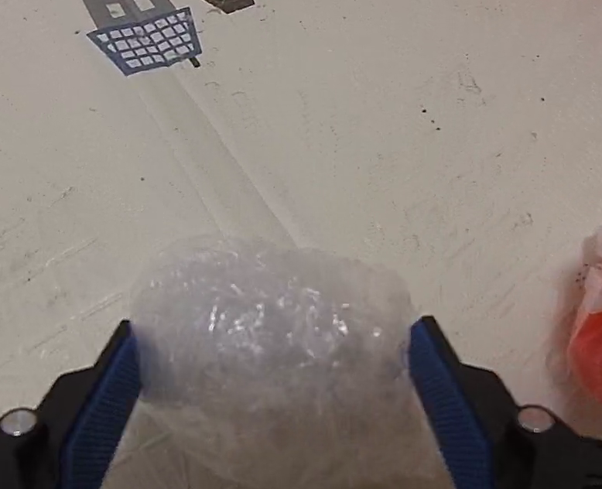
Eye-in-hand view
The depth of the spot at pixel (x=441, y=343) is 104mm.
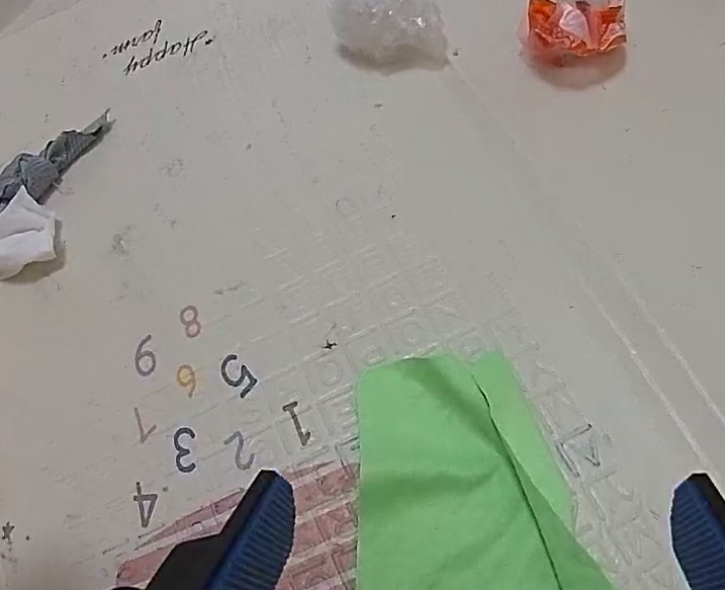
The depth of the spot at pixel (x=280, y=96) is 450mm.
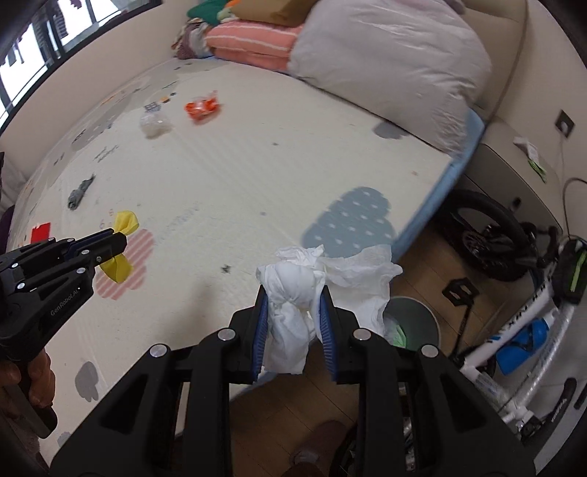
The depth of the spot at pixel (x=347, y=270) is 122mm.
